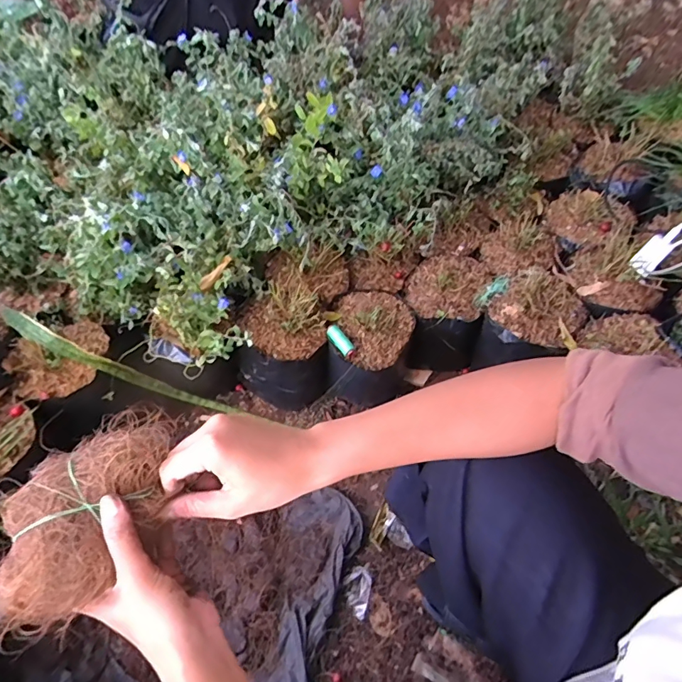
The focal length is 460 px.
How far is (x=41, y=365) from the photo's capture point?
2.171 ft

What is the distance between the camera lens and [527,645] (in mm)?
410

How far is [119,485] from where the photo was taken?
1.024 feet

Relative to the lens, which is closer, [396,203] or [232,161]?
[232,161]

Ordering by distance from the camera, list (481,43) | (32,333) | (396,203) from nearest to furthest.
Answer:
(32,333)
(396,203)
(481,43)

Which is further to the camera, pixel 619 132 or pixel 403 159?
pixel 619 132

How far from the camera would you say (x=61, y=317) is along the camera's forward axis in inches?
27.75

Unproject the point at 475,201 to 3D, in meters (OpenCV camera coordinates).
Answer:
(0.271, -0.280, 0.930)

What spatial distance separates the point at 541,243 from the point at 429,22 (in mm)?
633

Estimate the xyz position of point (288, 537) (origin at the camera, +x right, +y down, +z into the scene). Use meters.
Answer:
(-0.080, 0.302, 0.709)

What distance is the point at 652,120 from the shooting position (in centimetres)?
87.8

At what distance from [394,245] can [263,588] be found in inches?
22.43

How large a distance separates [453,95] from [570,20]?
1.335 ft

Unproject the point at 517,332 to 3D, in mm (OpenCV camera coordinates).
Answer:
(271, -13, 711)

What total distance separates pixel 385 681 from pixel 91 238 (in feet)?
2.377

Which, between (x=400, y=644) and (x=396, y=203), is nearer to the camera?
(x=400, y=644)

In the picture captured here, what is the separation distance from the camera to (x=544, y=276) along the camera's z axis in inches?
29.22

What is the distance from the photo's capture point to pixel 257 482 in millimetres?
326

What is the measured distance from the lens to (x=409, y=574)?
68.8 cm

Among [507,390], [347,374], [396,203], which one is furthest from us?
[396,203]

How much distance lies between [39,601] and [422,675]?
518mm

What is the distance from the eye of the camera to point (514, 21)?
1043 mm

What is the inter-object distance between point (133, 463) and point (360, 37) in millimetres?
1098
